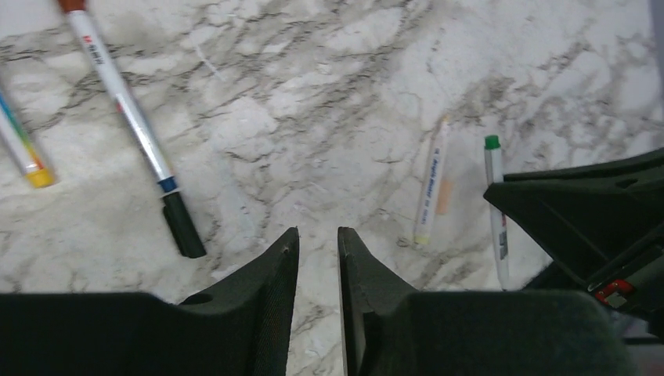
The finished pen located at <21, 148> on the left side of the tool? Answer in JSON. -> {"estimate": true}
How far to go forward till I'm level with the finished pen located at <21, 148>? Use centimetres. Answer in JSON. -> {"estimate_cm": 4.2}
